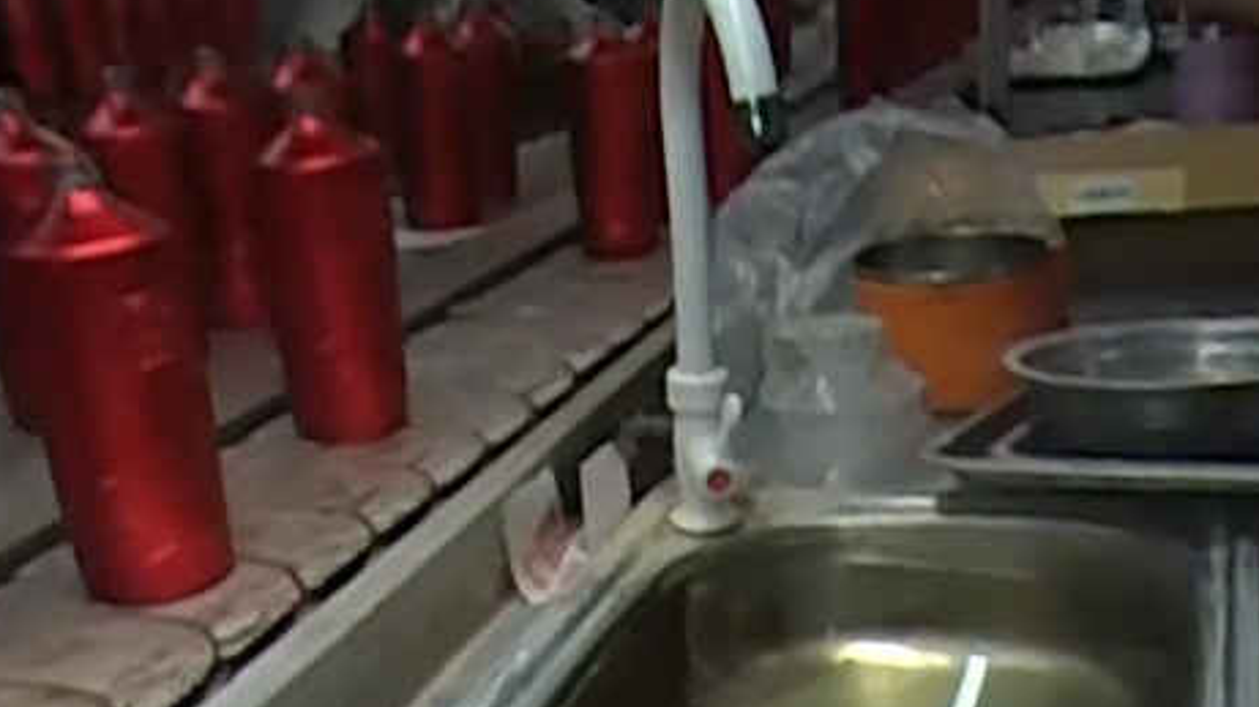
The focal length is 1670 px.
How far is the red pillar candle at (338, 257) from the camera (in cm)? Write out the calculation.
Edge pixels: (311, 112), (349, 444)
Actual size ≈ 21.2 cm
Apparent size = √((349 - 311)² + (444 - 112)²) = 334 px
Distance = focal length · actual size / apparent size = 1670 · 21.2 / 334 = 106.0 cm
